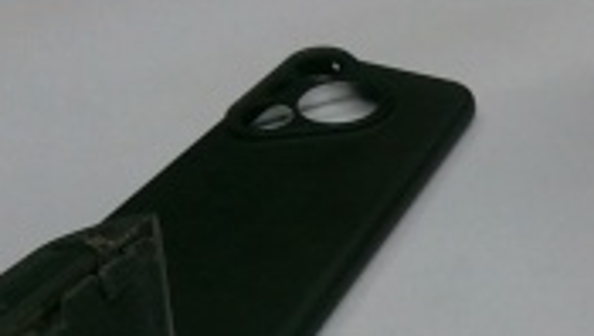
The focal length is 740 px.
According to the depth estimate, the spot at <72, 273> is 3.0 in from the camera.
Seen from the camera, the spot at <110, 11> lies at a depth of 14.7 in.
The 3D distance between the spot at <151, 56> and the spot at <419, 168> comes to 5.7 in.
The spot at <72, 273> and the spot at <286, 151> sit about 6.9 in from each other.
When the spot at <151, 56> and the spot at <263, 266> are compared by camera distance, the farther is the spot at <151, 56>.
